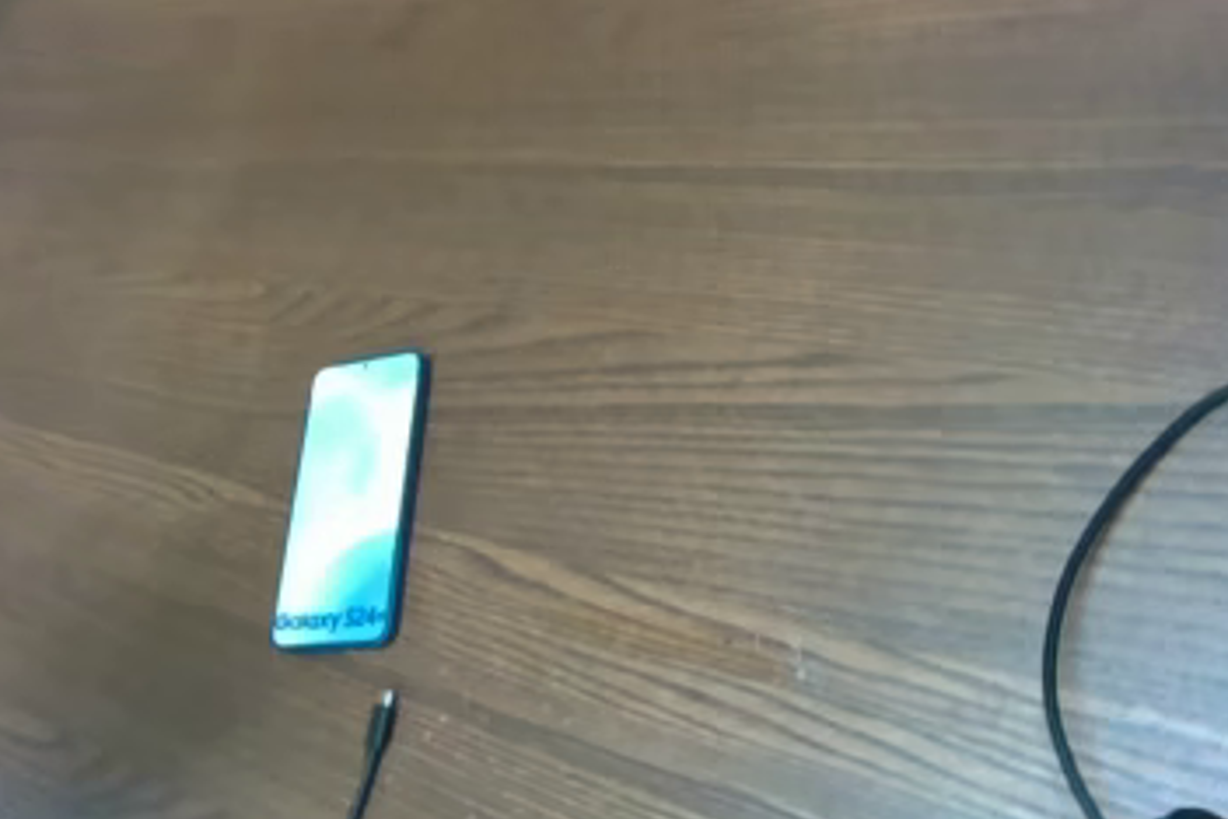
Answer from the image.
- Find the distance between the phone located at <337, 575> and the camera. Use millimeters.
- 572 millimeters
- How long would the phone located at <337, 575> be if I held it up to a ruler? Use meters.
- 0.158 meters
